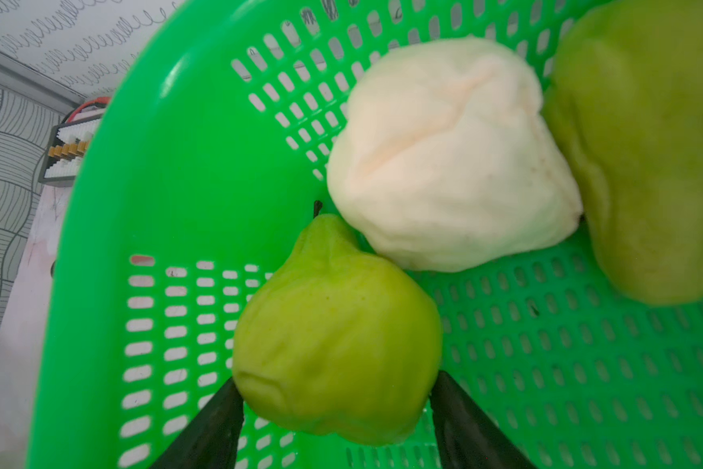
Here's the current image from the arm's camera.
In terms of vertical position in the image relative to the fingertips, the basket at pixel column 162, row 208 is further up.
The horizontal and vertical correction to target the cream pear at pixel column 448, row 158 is 3.0 cm right and 7.3 cm up.
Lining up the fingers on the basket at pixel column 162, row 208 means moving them 6.9 cm left and 4.9 cm up.
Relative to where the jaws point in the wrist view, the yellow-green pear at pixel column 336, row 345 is 3.0 cm up.
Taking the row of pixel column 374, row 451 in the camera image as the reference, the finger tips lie above it.
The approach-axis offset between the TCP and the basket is 3.6 cm.
